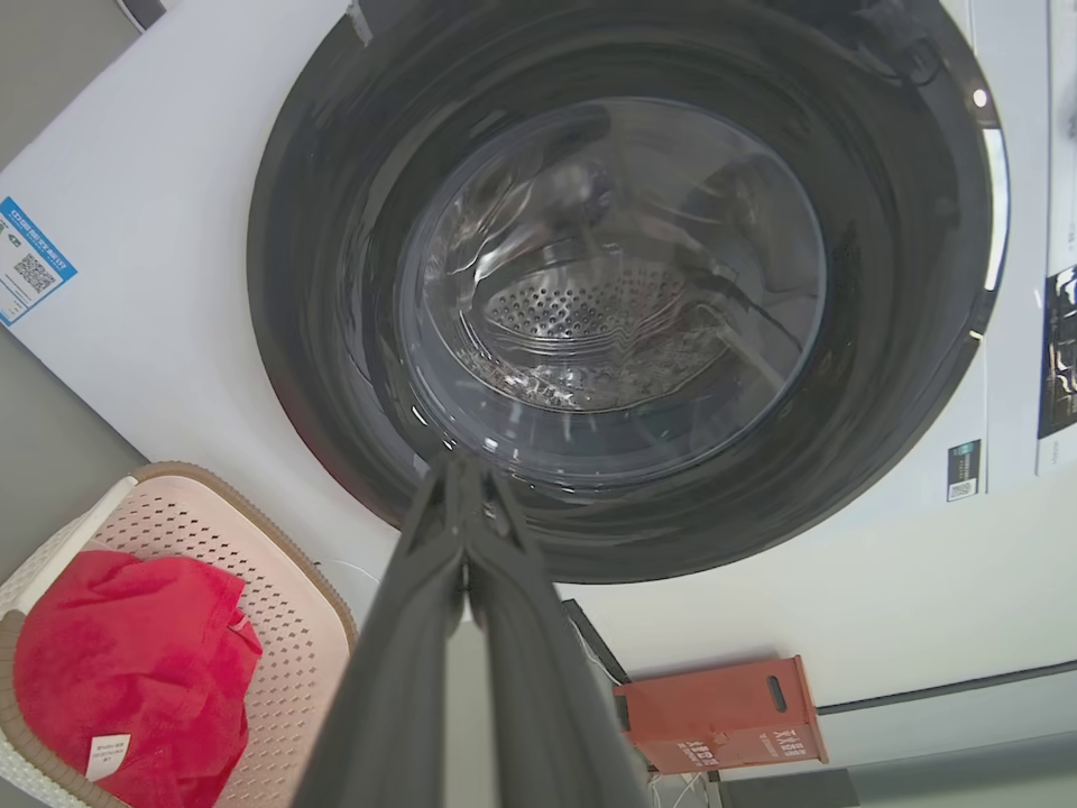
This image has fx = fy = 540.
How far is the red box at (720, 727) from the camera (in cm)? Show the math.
Physical span ~ 21.5 cm
Endpoints: (712, 670), (727, 768)
Apparent span = sqrt((727 - 712)**2 + (768 - 670)**2) = 99 px
Depth = focal length * physical span / apparent span = 540 * 21.5 / 99 = 117.3 cm
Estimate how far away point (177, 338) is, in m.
0.42
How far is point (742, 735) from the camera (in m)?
1.13
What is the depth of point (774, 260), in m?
0.35
